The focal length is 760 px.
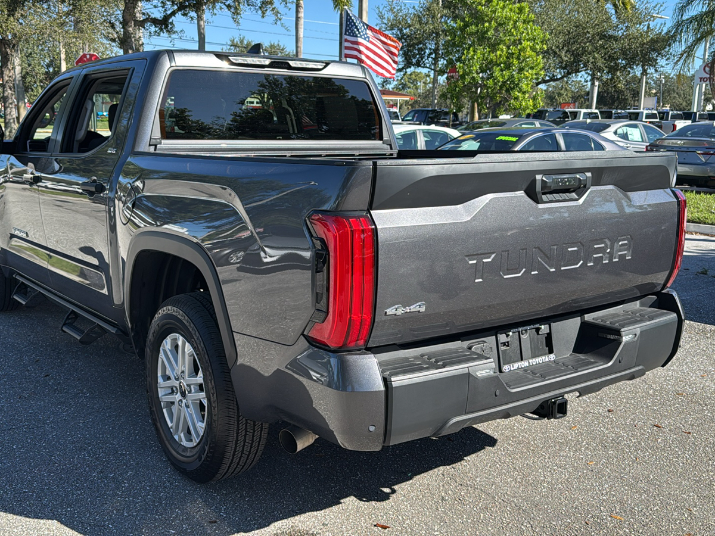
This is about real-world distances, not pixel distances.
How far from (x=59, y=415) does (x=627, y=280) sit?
3066 millimetres

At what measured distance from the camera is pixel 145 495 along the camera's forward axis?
3.36 metres

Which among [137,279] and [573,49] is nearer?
[137,279]

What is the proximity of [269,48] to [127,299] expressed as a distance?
6786cm

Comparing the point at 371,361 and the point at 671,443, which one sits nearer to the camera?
the point at 371,361

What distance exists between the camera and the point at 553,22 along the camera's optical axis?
127 feet

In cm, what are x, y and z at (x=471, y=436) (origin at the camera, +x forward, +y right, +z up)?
(410, 61, -90)

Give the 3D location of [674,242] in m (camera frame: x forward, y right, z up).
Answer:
(3.52, 1.44, 0.12)

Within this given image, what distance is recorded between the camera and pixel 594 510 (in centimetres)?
335

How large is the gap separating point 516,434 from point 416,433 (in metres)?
1.57

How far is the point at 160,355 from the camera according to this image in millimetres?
3606

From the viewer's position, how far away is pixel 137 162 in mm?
3713

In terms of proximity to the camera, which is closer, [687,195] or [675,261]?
[675,261]

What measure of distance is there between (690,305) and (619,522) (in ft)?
14.0

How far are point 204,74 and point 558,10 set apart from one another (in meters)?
38.9

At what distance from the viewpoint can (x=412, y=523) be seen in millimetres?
3201

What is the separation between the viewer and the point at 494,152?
4052 mm

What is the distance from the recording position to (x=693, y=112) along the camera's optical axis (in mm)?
36944

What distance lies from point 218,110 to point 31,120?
179 centimetres

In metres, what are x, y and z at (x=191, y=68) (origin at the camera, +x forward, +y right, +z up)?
(4.12, -0.91, 1.09)

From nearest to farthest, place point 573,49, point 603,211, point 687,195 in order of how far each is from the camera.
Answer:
point 603,211 < point 687,195 < point 573,49

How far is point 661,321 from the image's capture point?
3.47 m

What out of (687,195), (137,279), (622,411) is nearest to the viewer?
(137,279)
